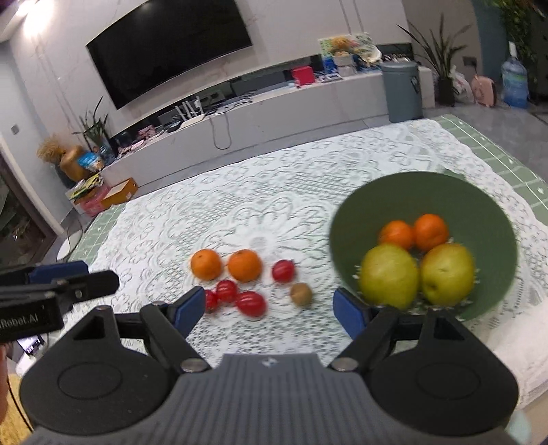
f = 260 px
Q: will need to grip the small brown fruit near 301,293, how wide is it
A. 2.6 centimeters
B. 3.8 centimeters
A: A. 2.6 centimeters
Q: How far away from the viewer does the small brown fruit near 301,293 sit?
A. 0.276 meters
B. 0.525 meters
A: A. 0.276 meters
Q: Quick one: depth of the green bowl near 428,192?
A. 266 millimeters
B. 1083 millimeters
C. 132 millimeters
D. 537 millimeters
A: A. 266 millimeters
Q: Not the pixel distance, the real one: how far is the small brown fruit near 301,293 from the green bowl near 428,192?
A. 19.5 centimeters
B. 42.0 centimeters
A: A. 19.5 centimeters
